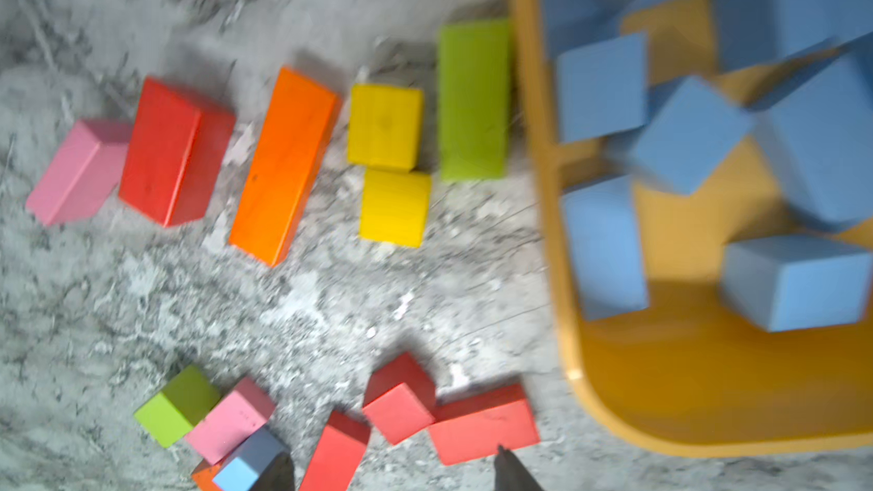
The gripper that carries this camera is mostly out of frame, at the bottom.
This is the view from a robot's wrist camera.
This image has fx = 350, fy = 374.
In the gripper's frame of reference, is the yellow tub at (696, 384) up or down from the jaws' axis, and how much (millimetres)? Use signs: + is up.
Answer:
-22
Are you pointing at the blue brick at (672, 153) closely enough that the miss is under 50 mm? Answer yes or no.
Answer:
No.
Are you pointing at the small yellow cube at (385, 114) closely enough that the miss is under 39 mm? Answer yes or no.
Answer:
No.
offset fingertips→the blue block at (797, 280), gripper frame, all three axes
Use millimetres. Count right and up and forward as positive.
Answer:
(+162, +23, +65)
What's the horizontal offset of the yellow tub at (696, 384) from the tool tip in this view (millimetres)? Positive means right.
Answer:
+134
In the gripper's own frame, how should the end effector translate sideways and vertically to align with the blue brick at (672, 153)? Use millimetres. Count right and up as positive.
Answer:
(+105, +68)
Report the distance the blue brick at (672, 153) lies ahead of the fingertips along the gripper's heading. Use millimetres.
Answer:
77
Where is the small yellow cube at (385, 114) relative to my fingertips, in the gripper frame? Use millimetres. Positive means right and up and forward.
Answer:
(-6, +79, +99)
